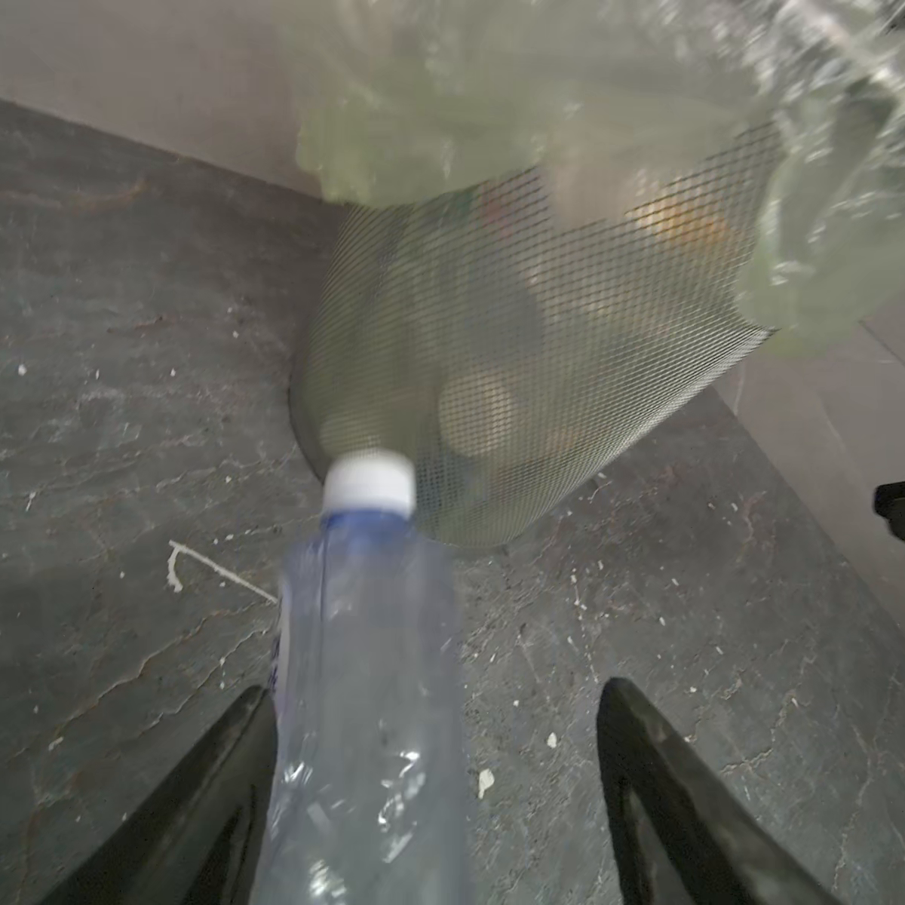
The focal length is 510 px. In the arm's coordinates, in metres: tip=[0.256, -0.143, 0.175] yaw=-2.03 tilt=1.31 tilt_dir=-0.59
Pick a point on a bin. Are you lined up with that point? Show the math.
Bin: pixel (499, 353)
Going straight down, the gripper lands at: (243, 875)
Offset right in the image: about 0.042 m
Offset up in the image: about 0.160 m
Image right, in the arm's axes = (cos(yaw), sin(yaw)) = (cos(-2.03), sin(-2.03)) = (-0.443, -0.896)
Image up, in the arm's axes = (-sin(yaw), cos(yaw)) = (0.896, -0.443)
Move = offset right * image right + offset up * image up = 0.042 * (-0.443, -0.896) + 0.160 * (0.896, -0.443) = (0.125, -0.109) m
Target = tip + move = (0.256, -0.143) + (0.125, -0.109) = (0.381, -0.252) m
Distance to move = sqrt(0.125^2 + (-0.109)^2) = 0.166 m
Lined up (within 0.02 m)? 0.166 >= 0.02, so no
